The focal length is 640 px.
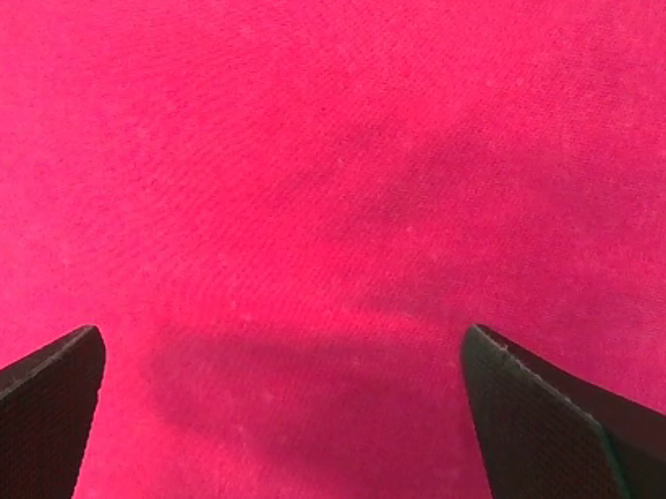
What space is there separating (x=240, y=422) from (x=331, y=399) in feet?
0.088

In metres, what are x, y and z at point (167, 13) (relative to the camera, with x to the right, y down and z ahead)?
(-0.043, -0.062, 0.165)

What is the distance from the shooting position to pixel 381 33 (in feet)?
0.498

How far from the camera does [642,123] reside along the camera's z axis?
140 millimetres

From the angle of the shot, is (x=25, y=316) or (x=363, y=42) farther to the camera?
(x=25, y=316)

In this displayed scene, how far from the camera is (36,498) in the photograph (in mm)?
107

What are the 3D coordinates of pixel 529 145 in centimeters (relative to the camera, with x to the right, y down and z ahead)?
(4.4, -2.3, 14.6)

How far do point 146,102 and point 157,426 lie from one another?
0.296 feet

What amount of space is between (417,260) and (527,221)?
2.6 centimetres

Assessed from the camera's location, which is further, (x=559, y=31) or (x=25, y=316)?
(x=25, y=316)

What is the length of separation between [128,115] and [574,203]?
0.115 meters

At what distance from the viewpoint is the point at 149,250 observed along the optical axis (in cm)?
17.2

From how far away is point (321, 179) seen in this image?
6.25 inches

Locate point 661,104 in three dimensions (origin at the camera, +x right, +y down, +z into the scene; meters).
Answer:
(0.069, -0.031, 0.139)

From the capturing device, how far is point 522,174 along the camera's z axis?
5.80 inches

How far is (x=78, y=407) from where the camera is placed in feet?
0.422

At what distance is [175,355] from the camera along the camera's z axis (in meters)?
0.174

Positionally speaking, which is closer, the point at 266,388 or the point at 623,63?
the point at 623,63

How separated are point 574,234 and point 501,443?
0.165ft

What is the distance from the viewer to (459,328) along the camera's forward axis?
15.4cm
